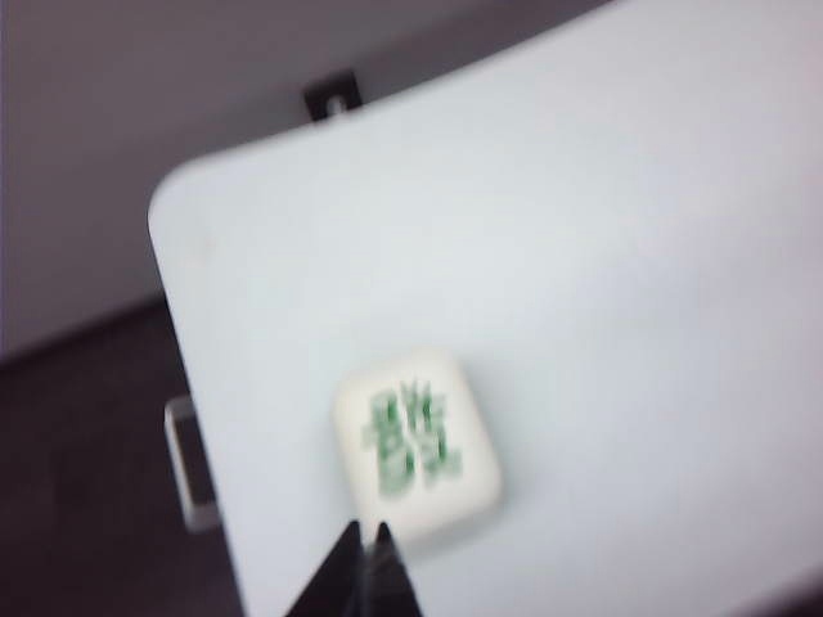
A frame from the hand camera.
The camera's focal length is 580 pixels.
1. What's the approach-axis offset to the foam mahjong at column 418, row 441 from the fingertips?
About 19 centimetres.
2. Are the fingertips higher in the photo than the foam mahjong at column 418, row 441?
No.
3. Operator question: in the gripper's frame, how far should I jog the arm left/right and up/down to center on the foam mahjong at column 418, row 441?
Right: 1 centimetre, down: 15 centimetres.
